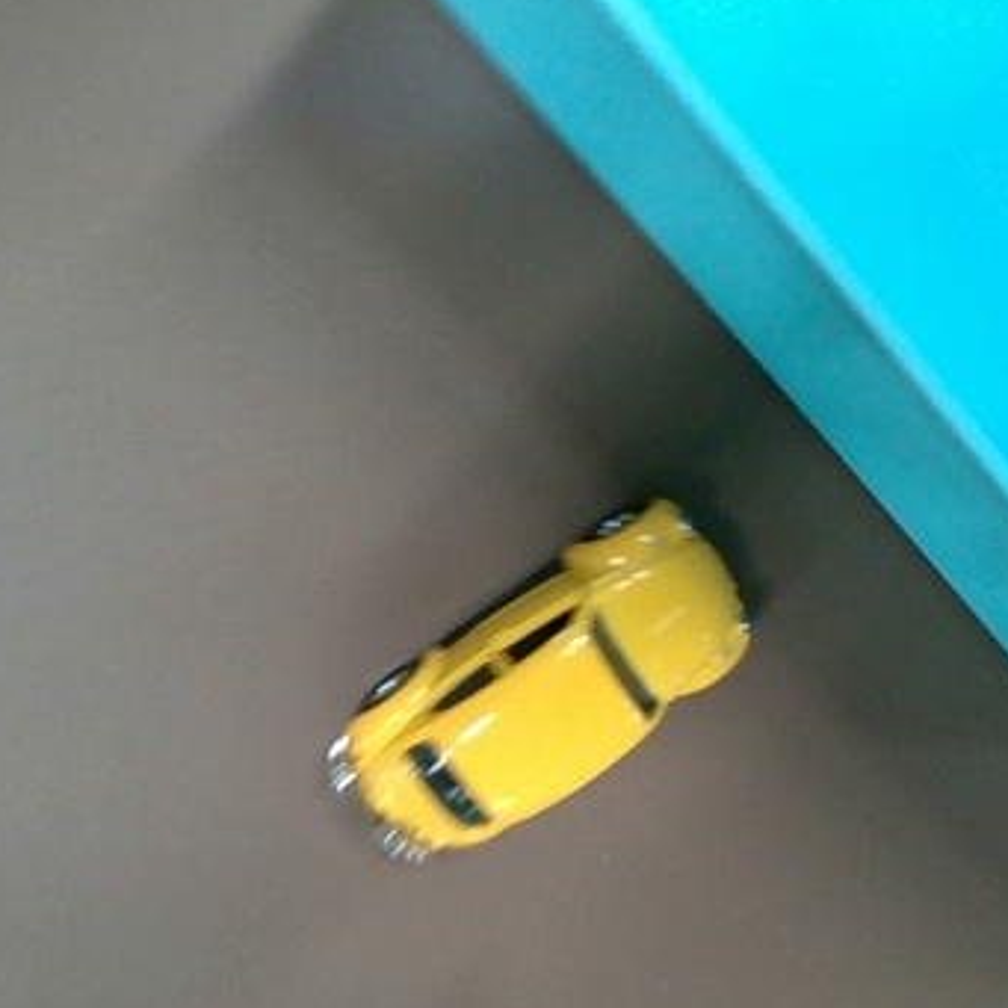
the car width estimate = 5.1 centimeters.
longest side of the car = 10.7 centimeters.
